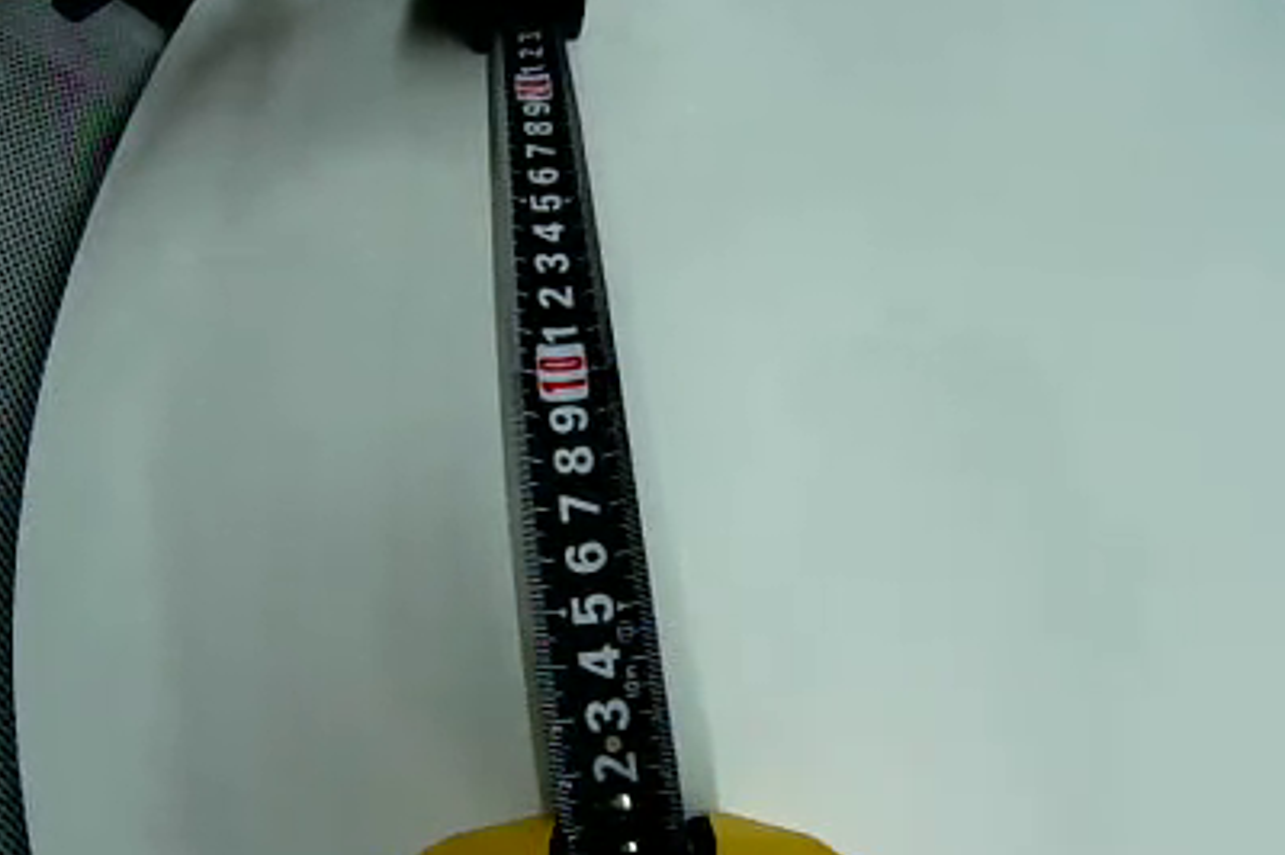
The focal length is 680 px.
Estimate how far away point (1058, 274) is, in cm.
15.8
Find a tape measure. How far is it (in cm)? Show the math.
Location: (586, 602)
Endpoints: (511, 464), (629, 447)
Size in pixels = sqrt((629 - 511)^2 + (464 - 447)^2) = 119 px
True size ≈ 2.3 cm
Distance = focal length * true size / size in pixels = 680 * 2.3 / 119 = 13.1 cm
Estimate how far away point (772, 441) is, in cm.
14.6
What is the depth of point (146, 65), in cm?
22.5
